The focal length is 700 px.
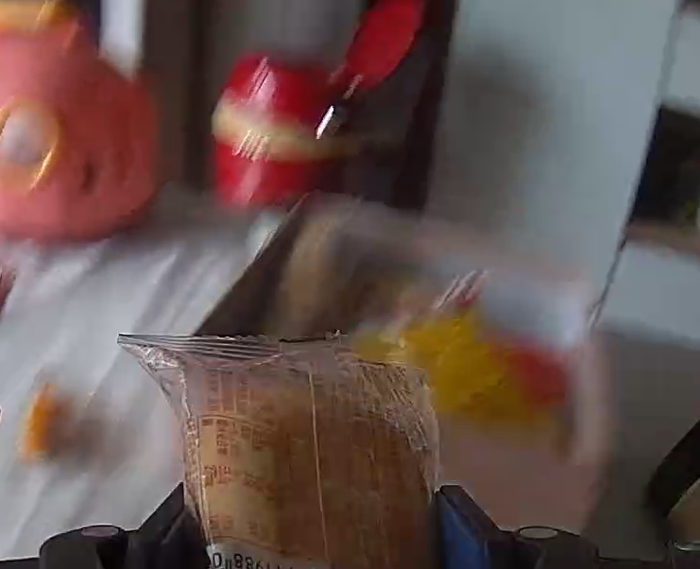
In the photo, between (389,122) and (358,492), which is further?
(389,122)

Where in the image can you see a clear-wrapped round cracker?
(314,498)

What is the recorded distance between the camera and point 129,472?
12.63 inches

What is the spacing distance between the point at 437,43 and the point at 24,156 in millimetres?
1214

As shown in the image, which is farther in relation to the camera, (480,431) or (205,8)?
(205,8)

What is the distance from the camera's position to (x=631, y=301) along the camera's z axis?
5.149ft

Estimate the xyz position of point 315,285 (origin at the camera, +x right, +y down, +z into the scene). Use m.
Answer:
(-0.019, 0.001, 0.393)

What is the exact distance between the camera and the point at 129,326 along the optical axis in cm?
42.8

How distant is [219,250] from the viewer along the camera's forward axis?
52.9 cm

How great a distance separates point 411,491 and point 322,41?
1.333 metres

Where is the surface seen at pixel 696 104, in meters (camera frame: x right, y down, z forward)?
(0.743, -0.394, 1.349)

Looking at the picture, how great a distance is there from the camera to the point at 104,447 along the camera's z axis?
0.332 m

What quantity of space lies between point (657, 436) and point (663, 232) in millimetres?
501

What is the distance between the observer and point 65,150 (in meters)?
0.461

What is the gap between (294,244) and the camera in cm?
42.8

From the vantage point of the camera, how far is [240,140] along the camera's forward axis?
3.678 ft

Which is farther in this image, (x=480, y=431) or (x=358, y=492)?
(x=480, y=431)

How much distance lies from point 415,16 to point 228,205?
676 millimetres
